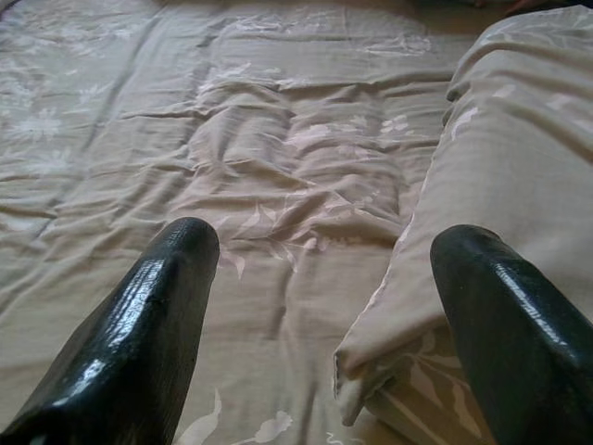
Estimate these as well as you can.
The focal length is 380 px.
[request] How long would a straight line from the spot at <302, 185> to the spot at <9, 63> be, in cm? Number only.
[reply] 61.1
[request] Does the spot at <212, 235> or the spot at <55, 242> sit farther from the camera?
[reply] spot at <55, 242>
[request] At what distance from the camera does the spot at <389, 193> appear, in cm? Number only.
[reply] 43.0
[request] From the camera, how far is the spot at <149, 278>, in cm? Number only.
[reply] 6.8
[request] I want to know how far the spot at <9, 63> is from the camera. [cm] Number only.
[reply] 65.9
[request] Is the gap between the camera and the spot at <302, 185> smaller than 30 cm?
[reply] no
